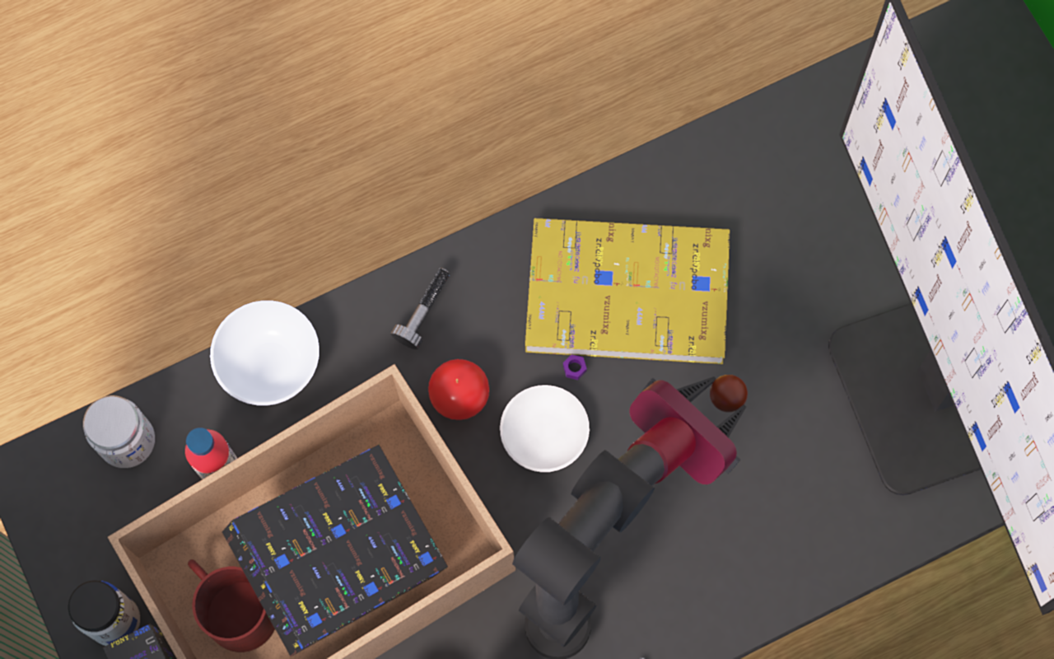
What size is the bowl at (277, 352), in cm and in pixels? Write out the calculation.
True size ≈ 12.9 cm
Opposite edges: (211, 352), (318, 352)
Apparent size = 318 − 211 = 107 px
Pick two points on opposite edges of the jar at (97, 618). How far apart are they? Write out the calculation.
True size ≈ 6.0 cm
Opposite edges: (86, 634), (120, 591)
Apparent size = √((120 − 86)² + (634 − 591)²) = 55 px
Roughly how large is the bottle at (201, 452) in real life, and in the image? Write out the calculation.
True size ≈ 4.8 cm
Opposite edges: (188, 461), (223, 438)
Apparent size = √((223 − 188)² + (461 − 438)²) = 42 px
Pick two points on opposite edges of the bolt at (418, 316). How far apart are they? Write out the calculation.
True size ≈ 11.0 cm
Opposite edges: (402, 344), (446, 270)
Apparent size = √((446 − 402)² + (344 − 270)²) = 86 px
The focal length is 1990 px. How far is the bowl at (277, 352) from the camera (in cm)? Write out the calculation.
Depth = focal length × true size / apparent size = 1990 × 12.9 / 107 = 239.9 cm
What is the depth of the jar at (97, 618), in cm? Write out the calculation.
Depth = focal length × true size / apparent size = 1990 × 6.0 / 55 = 217.1 cm
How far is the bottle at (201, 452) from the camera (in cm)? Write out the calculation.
Depth = focal length × true size / apparent size = 1990 × 4.8 / 42 = 227.4 cm
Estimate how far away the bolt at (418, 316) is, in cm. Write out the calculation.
Depth = focal length × true size / apparent size = 1990 × 11.0 / 86 = 254.5 cm
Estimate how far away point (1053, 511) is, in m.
2.037
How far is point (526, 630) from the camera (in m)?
2.303
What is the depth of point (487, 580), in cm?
230.5
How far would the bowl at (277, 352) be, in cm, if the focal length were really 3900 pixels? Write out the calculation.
Depth = focal length × true size / apparent size = 3900 × 12.9 / 107 = 470.2 cm
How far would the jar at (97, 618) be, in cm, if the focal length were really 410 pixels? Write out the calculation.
Depth = focal length × true size / apparent size = 410 × 6.0 / 55 = 44.7 cm
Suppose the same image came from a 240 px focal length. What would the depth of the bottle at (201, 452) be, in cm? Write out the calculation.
Depth = focal length × true size / apparent size = 240 × 4.8 / 42 = 27.4 cm
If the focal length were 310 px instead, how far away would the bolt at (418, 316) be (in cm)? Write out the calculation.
Depth = focal length × true size / apparent size = 310 × 11.0 / 86 = 39.7 cm
